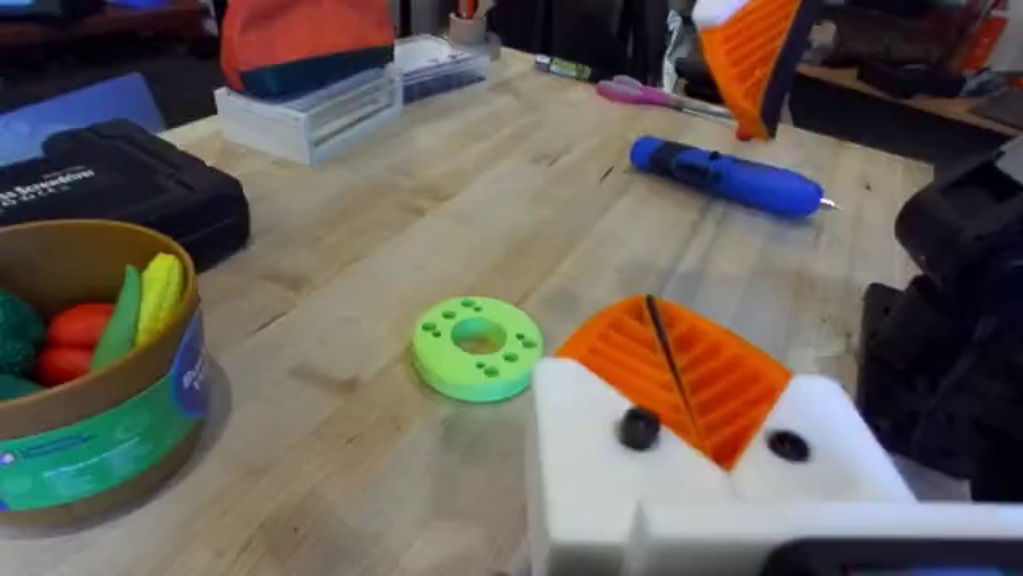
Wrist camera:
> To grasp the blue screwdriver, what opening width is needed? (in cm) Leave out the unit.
4.4
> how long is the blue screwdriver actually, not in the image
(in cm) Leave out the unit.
20.2
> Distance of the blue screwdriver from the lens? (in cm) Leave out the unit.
61.4
